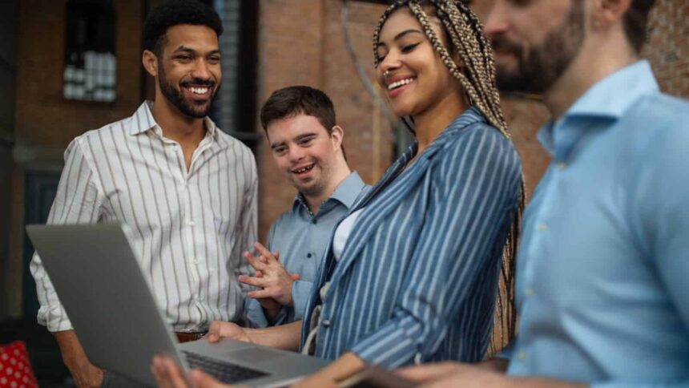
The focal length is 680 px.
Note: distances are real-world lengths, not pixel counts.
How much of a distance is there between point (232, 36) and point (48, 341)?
4.82m

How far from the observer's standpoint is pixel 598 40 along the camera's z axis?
1123 millimetres

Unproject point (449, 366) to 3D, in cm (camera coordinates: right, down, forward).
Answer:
(18, 30, 117)

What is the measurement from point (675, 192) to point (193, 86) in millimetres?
2013

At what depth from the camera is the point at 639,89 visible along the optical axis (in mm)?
1065

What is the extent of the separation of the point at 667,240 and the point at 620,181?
116 millimetres

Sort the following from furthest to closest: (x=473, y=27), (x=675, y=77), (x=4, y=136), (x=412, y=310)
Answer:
(x=4, y=136)
(x=675, y=77)
(x=473, y=27)
(x=412, y=310)

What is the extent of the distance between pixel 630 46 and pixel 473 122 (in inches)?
18.4

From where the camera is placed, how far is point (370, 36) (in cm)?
806

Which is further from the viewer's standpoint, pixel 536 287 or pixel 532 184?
pixel 532 184

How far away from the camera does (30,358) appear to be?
25.7ft

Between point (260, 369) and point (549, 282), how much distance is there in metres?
0.68

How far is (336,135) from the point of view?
9.14 ft

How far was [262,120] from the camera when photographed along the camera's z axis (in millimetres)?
2730

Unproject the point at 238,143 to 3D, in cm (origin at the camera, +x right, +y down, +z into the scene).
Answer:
(-45, -21, 287)

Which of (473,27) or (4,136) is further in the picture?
(4,136)

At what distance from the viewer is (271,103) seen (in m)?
2.67

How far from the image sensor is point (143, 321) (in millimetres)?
1273

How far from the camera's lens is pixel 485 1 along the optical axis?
329 inches

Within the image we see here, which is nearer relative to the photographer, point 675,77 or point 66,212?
point 66,212

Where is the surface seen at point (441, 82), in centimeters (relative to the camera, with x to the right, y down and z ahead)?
(24, -28, 168)

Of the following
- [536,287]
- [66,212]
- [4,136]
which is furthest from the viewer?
[4,136]

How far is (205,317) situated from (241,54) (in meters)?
5.49
